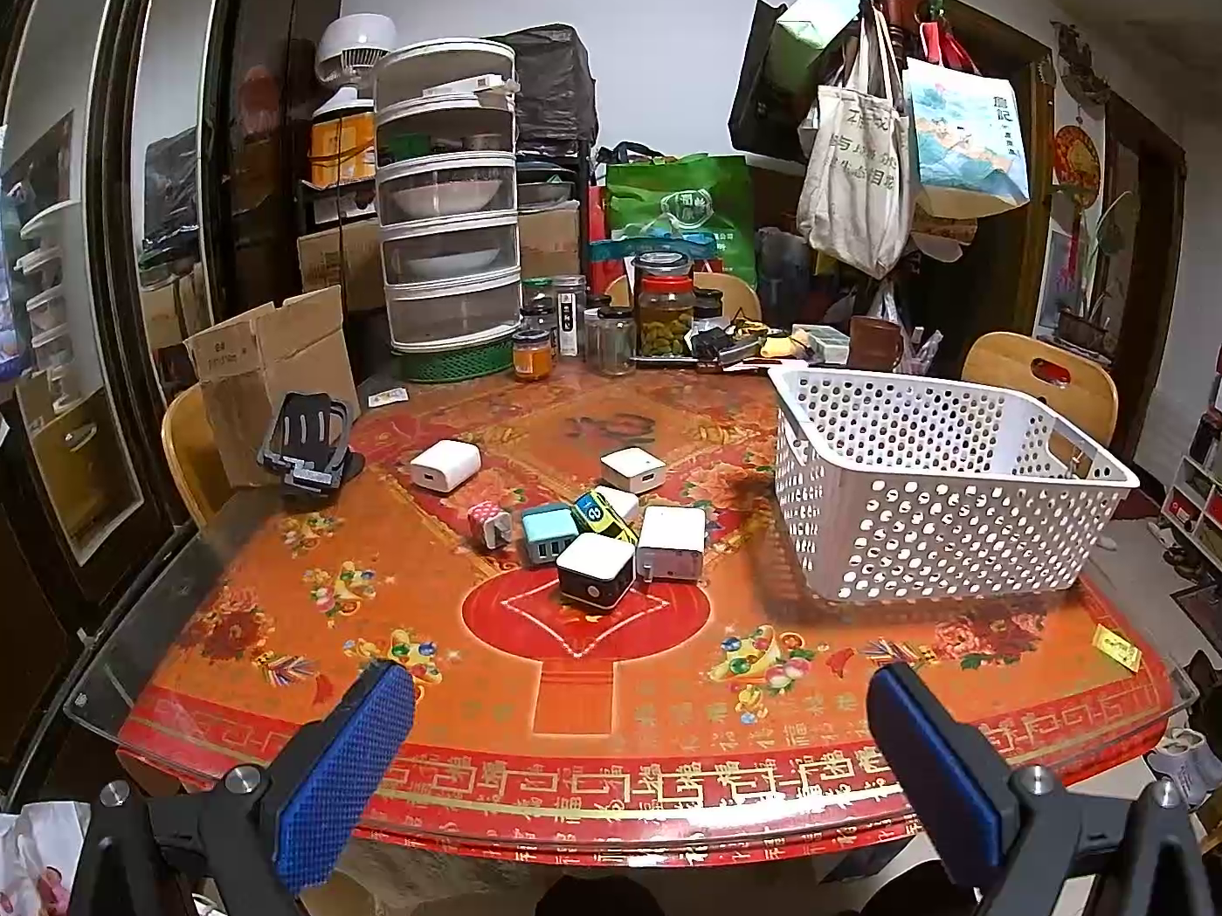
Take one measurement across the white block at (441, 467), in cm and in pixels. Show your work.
Actual size ≈ 7.4 cm
Opposite edges: (416, 485), (475, 446)
Apparent size = √((475 - 416)² + (485 - 446)²) = 71 px
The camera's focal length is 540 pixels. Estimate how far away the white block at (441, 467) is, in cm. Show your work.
Distance = focal length × actual size / apparent size = 540 × 7.4 / 71 = 56.3 cm
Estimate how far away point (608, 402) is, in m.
0.755
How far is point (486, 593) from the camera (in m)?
0.402
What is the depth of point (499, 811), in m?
0.248
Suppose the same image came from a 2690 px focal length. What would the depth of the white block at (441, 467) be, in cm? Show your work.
Distance = focal length × actual size / apparent size = 2690 × 7.4 / 71 = 280.4 cm
